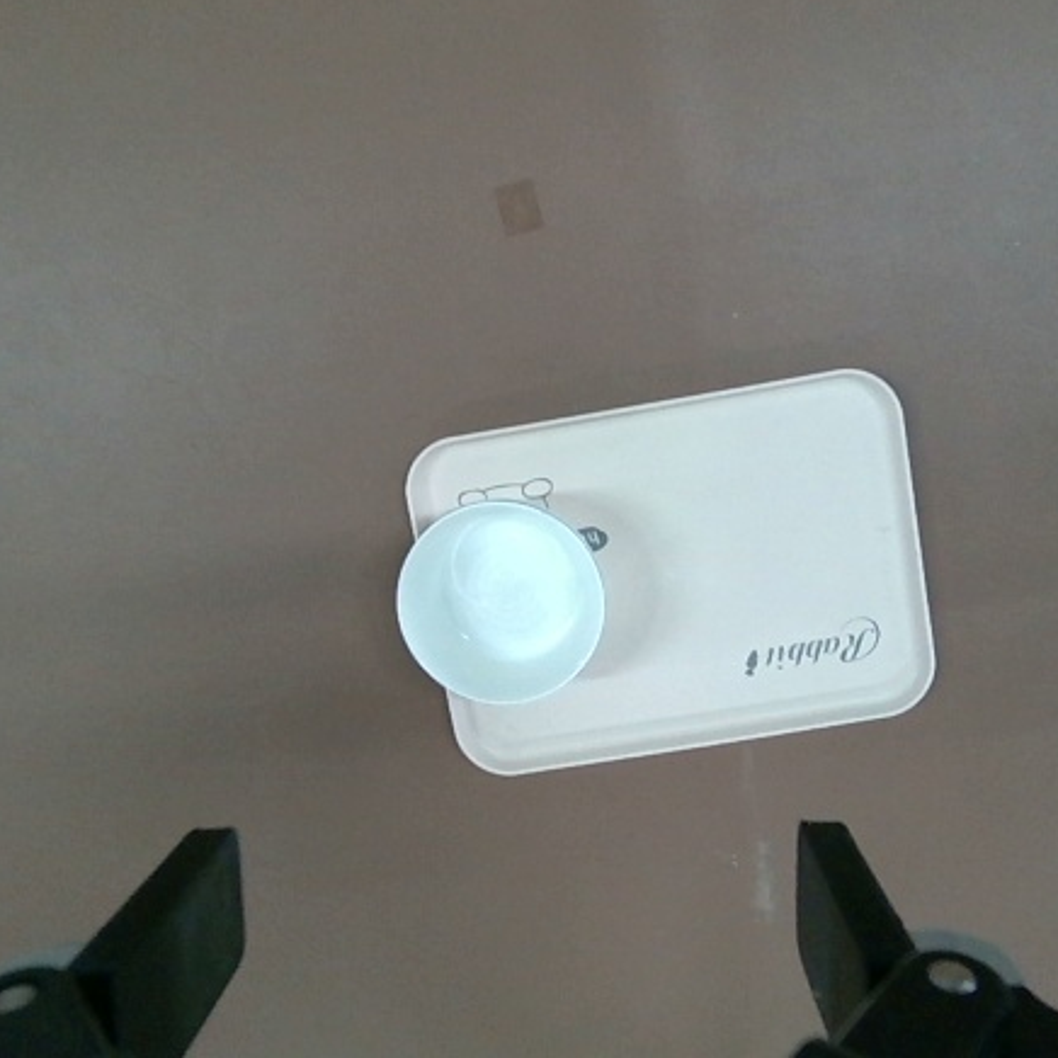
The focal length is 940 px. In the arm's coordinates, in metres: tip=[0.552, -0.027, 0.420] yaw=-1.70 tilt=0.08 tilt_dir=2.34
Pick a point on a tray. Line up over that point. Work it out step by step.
Tray: pixel (770, 525)
Going straight down, the gripper lands at: (601, 483)
Gap right in the picture ≈ 0.104 m
Gap up in the picture ≈ -0.028 m
Picture right, in the arm's axes = (cos(yaw), sin(yaw)) = (cos(-1.70), sin(-1.70)) = (-0.129, -0.992)
Picture up, in the arm's axes = (-sin(yaw), cos(yaw)) = (0.992, -0.129)
Move = gap right × picture right + gap up × picture up = 0.104 × (-0.129, -0.992) + (-0.028) × (0.992, -0.129) = (-0.041, -0.100) m
Target = tip + move = (0.552, -0.027) + (-0.041, -0.100) = (0.511, -0.127) m
Distance to move = √((-0.041)² + (-0.100)²) = 0.108 m
Lined up already (within 0.02 m)? 0.108 ≥ 0.02, so no
